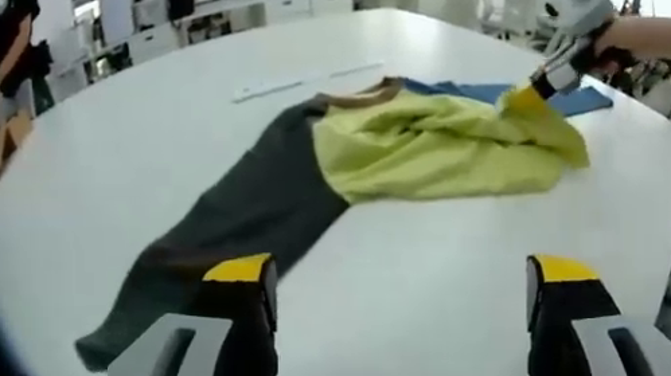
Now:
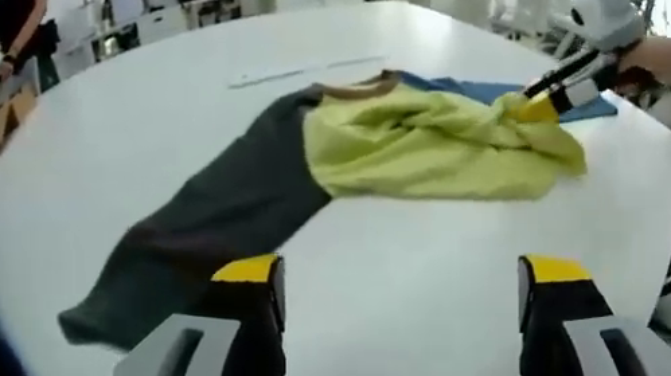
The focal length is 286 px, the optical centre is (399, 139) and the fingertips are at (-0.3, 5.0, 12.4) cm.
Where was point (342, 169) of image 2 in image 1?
[357, 176]
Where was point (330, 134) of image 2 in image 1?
[341, 143]
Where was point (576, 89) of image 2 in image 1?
[556, 74]
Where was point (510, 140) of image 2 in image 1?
[515, 136]
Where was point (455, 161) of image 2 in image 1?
[464, 160]
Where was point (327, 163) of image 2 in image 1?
[341, 170]
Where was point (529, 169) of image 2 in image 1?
[536, 164]
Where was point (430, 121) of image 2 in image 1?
[438, 123]
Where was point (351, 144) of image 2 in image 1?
[363, 150]
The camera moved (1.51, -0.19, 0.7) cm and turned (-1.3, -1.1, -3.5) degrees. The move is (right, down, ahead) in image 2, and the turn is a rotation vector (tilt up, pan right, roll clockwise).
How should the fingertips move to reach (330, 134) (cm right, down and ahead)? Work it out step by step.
In image 1: (341, 143)
Lens distortion: small
With the camera's turn undone = (341, 143) rotated by (1.3, 1.1, 3.5) degrees = (347, 133)
Disparity in x = 347 - 330 = 17 px
Pixels from centre = 347 - 399 = -52 px
Depth = (focal length · move right - pixels from centre · move ahead) / disparity = (286 · 1.51 - (-52) · 0.7) / 17 = (431.86 - (-36.4)) / 17 = 468.26 / 17 = 27.5 cm
Right of the camera ≈ -6.8 cm
Down from the camera ≈ -0.4 cm
From the fingertips = (right, down, depth) - fingertips = (-6.8, -0.4, 27.5) - (-0.3, 5.0, 12.4) = (-6.5, -5.4, 15.1) cm
Between the fingers? no
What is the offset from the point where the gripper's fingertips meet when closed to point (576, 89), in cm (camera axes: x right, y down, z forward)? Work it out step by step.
In image 1: (556, 74)
Lens distortion: too large to triangulate
Depth ≈ 25.0 cm
Right of the camera ≈ 18.1 cm
Down from the camera ≈ -5.1 cm
From the fingertips = (right, down, depth) - fingertips = (18.1, -5.1, 25.0) - (-0.3, 5.0, 12.4) = (18.4, -10.1, 12.6) cm
Between the fingers? no
